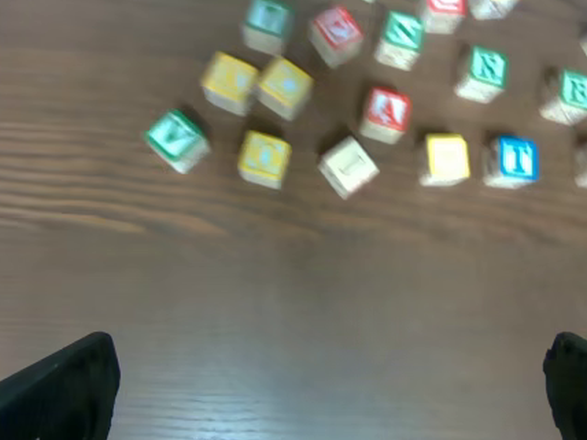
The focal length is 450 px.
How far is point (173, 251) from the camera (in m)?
0.331
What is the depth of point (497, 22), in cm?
40.5
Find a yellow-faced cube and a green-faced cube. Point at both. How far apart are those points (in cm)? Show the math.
Yellow-faced cube: pixel (232, 76), depth ≈ 33.1 cm
Green-faced cube: pixel (174, 137), depth ≈ 31.7 cm
Offset across the image ≈ 6.1 cm
Depth offset = 33.1 - 31.7 = 1.4 cm
Total distance = sqrt(offset across the image^2 + depth offset^2) = sqrt(6.1^2 + 1.4^2) = 6.3 cm
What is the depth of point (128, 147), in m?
0.342
